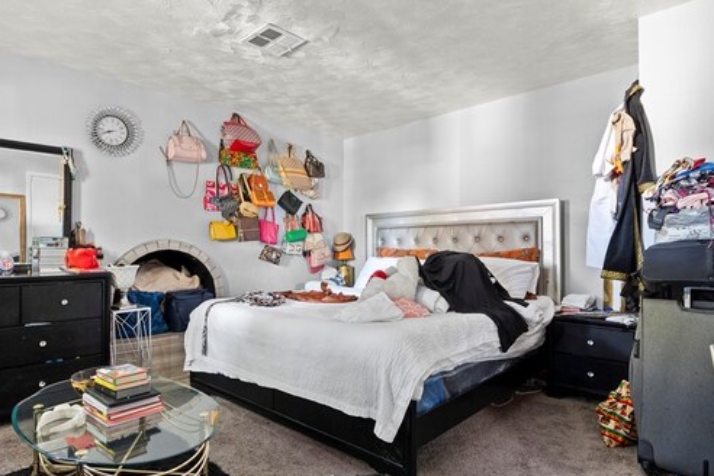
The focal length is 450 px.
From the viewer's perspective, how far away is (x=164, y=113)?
401 cm

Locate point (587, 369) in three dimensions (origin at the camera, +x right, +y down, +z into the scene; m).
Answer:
(1.55, 0.89, 3.08)

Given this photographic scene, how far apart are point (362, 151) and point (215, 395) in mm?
3259

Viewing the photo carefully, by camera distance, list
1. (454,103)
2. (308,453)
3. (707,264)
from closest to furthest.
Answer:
(707,264) < (308,453) < (454,103)

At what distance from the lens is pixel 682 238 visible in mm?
2203

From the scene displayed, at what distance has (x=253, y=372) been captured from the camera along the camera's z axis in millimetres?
2596

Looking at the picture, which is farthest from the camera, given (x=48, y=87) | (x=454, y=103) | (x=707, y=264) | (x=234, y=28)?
(x=454, y=103)

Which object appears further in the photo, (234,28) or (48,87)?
(48,87)

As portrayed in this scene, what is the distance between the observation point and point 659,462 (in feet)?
6.80

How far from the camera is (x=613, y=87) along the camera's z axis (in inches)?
138

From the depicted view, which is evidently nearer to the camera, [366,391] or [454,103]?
[366,391]

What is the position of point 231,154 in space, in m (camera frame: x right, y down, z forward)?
(-1.22, -0.81, 4.37)

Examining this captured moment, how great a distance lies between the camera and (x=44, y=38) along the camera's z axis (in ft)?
9.75

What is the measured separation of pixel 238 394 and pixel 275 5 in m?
2.32

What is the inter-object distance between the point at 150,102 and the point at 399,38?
2.28 m

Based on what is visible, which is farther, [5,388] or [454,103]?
[454,103]

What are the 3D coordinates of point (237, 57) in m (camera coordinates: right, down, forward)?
(-0.87, -1.31, 3.26)

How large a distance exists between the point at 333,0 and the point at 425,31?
2.24 feet

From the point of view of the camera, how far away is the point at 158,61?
334cm

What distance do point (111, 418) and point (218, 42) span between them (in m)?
2.40

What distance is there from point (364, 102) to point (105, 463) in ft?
11.6

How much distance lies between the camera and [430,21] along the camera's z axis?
2770 millimetres

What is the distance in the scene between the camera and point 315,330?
7.58 ft
